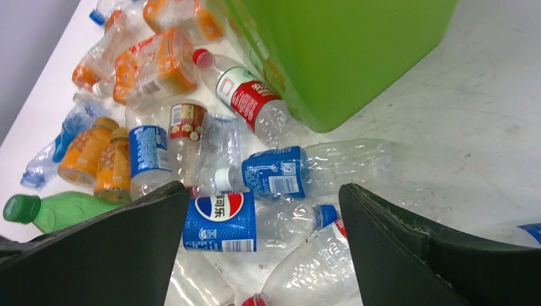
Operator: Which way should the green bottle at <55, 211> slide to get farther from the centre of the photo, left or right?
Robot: left
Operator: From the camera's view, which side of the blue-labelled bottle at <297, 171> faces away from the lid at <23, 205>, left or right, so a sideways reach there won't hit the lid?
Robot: right
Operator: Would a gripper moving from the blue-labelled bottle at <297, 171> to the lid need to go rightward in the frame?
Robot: no
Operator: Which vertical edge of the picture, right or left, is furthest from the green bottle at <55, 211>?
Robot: right
